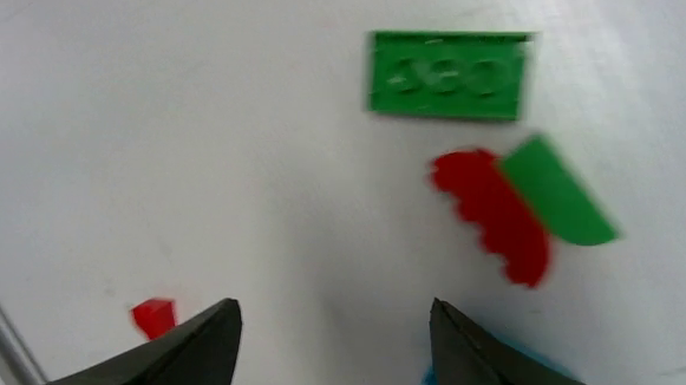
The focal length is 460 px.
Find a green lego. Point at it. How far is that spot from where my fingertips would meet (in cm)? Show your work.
Where the fingertips would meet: at (335, 311), depth: about 14.9 cm
Green lego: at (429, 74), depth: about 18.8 cm
Ahead = object depth - fingertip depth = 18.8 - 14.9 = 3.9 cm
Right of the fingertips: about 3.7 cm
Down from the fingertips: about -9.2 cm
Distance = sqrt(ahead^2 + right^2 + down^2) = sqrt(3.9^2 + 3.7^2 + (-9.2)^2) = 10.7 cm
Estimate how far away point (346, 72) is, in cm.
20.5
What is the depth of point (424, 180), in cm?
20.9
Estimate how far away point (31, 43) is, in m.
0.25
